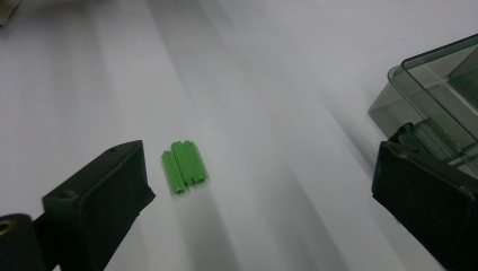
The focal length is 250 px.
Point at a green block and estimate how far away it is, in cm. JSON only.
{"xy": [175, 177], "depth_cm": 13.0}
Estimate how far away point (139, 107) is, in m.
0.159
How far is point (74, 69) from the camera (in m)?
0.176
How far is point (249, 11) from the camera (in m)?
0.203
